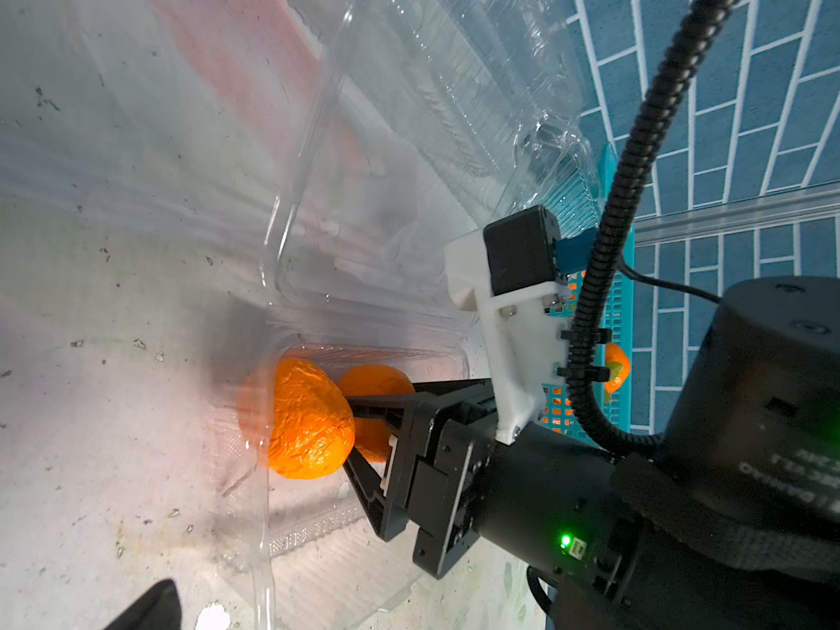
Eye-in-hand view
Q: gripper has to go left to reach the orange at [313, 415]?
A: Yep
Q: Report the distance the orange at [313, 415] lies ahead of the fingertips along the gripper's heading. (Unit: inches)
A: It's 2.9 inches.
